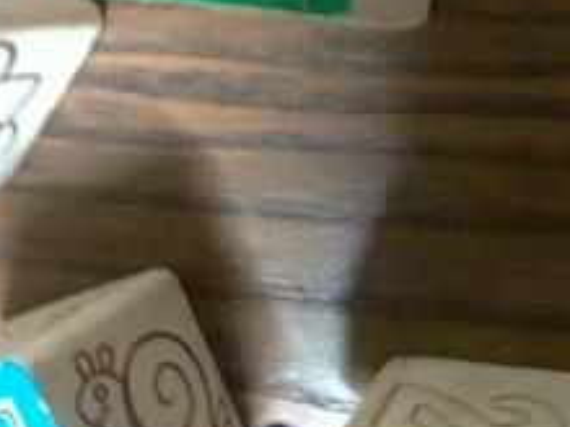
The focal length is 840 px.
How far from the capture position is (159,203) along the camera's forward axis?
11.6cm

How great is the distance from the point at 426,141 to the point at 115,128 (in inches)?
1.64

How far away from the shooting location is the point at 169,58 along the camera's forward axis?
111 mm

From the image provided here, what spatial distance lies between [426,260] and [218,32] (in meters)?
0.038

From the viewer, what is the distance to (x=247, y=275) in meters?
0.114

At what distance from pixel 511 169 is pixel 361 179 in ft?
0.062

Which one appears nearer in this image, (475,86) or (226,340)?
(475,86)

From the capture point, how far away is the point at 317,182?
10.7 centimetres

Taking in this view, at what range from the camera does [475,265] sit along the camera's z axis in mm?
102

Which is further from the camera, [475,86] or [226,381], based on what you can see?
[226,381]

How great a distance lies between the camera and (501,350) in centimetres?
10.3

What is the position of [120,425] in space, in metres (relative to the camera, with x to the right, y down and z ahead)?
(-0.017, 0.023, 0.099)

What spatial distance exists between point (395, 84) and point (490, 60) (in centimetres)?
1.2

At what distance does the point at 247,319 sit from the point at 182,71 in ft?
0.109

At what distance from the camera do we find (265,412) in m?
0.118

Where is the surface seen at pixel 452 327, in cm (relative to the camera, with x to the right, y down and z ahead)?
(2.1, 1.4, 10.5)

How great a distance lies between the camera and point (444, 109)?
98mm

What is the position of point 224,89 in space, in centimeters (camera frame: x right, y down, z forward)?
(-0.7, -1.6, 10.9)

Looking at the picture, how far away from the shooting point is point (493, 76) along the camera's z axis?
9.5cm
